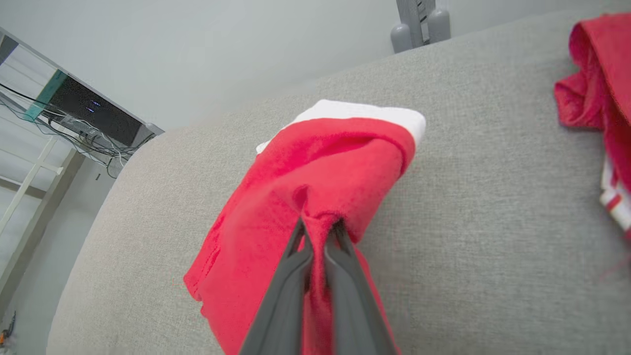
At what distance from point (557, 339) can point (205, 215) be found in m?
0.301

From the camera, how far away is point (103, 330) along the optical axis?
10.96 inches

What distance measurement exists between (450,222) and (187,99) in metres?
0.869

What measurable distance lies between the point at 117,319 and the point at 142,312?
2.05 inches

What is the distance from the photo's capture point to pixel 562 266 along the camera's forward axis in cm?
12.3

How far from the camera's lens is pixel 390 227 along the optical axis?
0.175 meters

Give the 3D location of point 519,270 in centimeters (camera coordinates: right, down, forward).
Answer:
(11.4, 5.2, 13.1)

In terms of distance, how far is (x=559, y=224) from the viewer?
0.133 m

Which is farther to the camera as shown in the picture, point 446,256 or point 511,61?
point 511,61

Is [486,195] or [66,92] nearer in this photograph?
[486,195]

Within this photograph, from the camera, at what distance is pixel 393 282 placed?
156 mm

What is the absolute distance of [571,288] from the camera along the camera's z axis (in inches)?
4.61

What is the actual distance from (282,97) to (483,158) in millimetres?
270

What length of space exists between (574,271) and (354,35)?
21.30 inches

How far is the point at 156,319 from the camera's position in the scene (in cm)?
24.0

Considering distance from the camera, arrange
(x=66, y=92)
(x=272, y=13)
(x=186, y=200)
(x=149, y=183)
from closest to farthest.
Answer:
1. (x=186, y=200)
2. (x=149, y=183)
3. (x=272, y=13)
4. (x=66, y=92)

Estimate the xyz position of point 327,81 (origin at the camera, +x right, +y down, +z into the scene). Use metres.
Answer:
(0.018, -0.130, 0.330)

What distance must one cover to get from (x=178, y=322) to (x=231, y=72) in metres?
0.630

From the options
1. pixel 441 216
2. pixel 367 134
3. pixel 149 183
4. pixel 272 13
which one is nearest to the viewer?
pixel 367 134

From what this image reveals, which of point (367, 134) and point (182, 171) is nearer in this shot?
point (367, 134)

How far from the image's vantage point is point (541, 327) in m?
0.116

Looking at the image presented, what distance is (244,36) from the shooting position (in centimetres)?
57.0

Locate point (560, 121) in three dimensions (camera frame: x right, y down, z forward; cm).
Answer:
(16.9, -3.8, 16.0)
